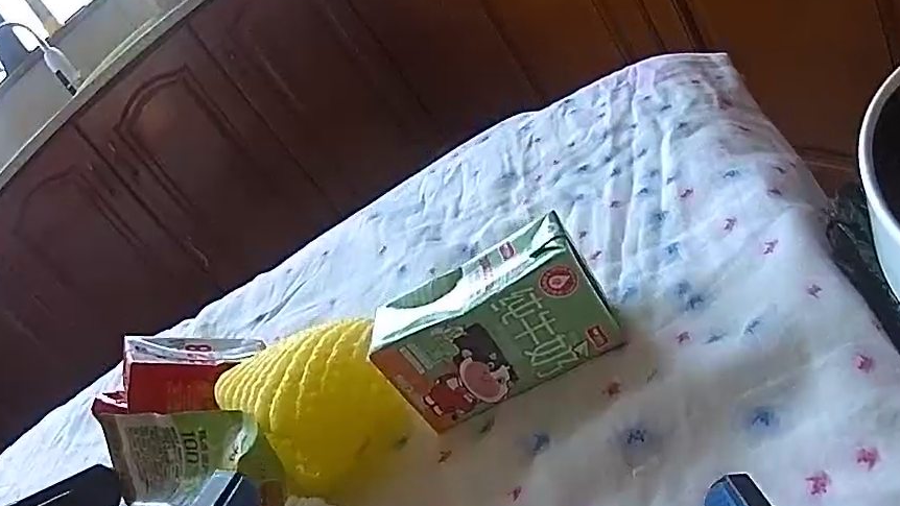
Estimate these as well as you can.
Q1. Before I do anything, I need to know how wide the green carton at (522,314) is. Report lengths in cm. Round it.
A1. Just about 5 centimeters.

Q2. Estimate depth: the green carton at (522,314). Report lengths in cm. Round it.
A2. It's roughly 22 centimeters from the lens.

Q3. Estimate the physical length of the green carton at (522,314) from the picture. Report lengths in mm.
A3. It's 79 millimeters long.

